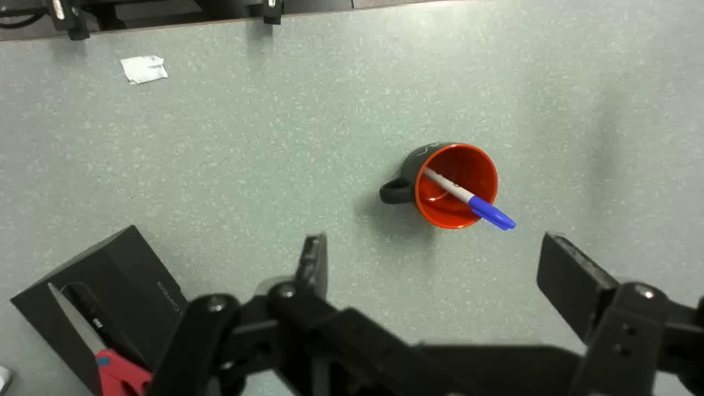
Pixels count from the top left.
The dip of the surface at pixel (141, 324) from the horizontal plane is 3°.
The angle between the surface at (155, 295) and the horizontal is 89°.
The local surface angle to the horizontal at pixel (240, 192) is 0°.
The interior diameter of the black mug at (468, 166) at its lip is 8.1cm.
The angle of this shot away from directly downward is 17°.
